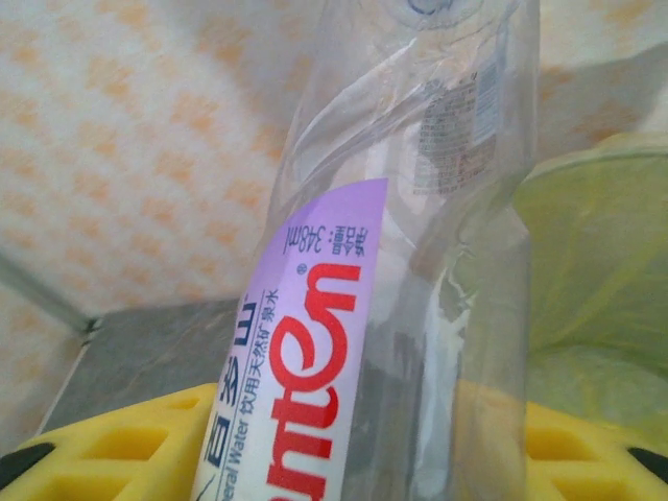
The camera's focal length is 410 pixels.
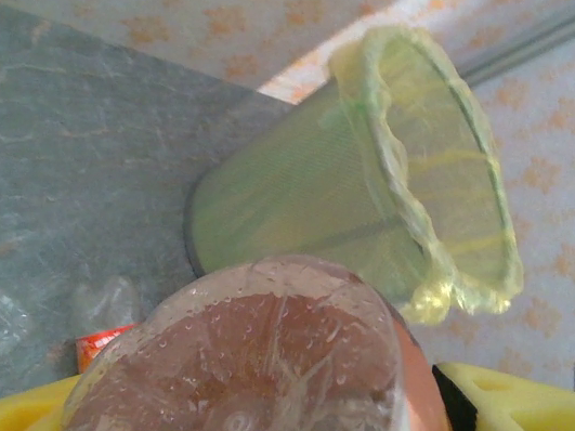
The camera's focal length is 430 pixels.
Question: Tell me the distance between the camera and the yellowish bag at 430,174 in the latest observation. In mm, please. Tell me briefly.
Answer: Somewhere near 520 mm.

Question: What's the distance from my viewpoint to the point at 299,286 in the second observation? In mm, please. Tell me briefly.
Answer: About 81 mm from the camera.

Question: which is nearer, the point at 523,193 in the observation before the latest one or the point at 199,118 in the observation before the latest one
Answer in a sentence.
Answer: The point at 523,193 in the observation before the latest one is nearer.

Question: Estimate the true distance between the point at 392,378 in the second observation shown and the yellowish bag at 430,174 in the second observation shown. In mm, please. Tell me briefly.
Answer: Roughly 488 mm in a straight line.

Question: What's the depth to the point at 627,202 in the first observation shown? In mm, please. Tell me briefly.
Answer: 329 mm.

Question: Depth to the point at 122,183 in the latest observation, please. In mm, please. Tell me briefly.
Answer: About 455 mm from the camera.

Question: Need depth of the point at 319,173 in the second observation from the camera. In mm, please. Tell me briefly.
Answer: Estimated at 340 mm.

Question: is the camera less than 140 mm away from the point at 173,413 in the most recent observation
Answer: yes

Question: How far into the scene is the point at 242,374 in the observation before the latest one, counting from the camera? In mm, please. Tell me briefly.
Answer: Depth: 63 mm.

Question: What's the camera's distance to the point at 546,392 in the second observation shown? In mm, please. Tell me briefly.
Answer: Roughly 70 mm.

